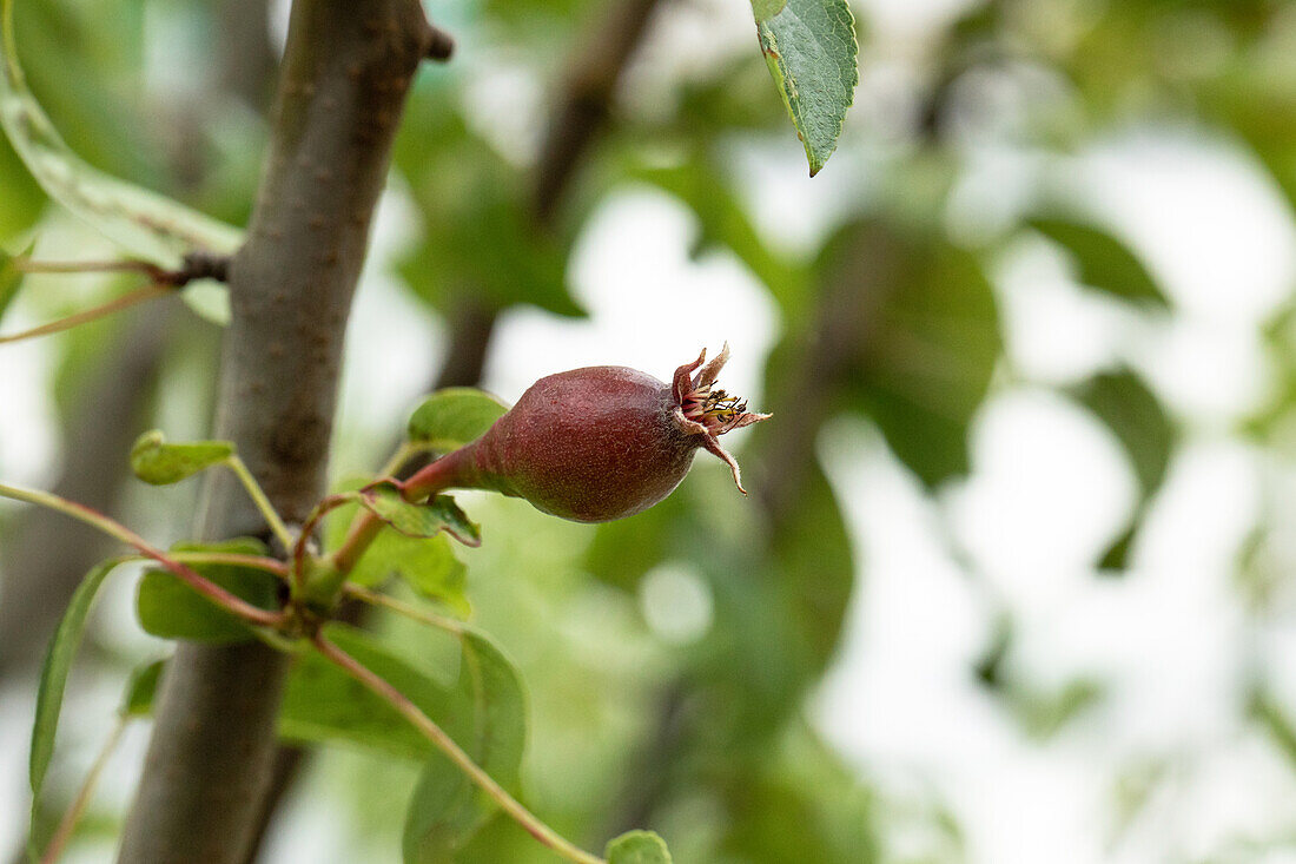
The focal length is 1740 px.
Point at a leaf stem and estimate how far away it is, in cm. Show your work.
Position in the image: (91, 268)
Endpoints: (14, 265), (165, 271)
Size in the image = sqrt((165 - 14)^2 + (271 - 265)^2) = 151 px
Actual size: about 1.7 cm
Depth = focal length * actual size / size in the image = 1740 * 1.7 / 151 = 19.6 cm
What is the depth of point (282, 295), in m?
0.181
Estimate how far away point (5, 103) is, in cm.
19.4
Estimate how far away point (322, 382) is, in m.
0.183
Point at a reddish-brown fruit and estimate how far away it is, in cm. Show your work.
Position in the image: (599, 440)
Endpoints: (407, 487), (765, 414)
Size in the image = sqrt((765 - 407)^2 + (487 - 414)^2) = 365 px
Actual size: about 3.2 cm
Depth = focal length * actual size / size in the image = 1740 * 3.2 / 365 = 15.3 cm
